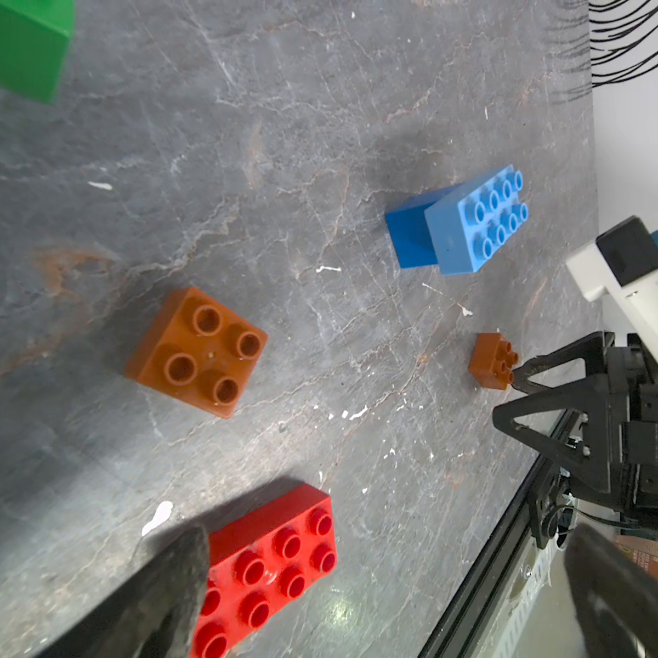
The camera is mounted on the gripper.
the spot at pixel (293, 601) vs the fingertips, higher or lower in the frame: lower
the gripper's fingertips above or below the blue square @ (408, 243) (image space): below
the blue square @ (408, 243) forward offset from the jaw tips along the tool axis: 15 cm
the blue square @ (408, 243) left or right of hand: right
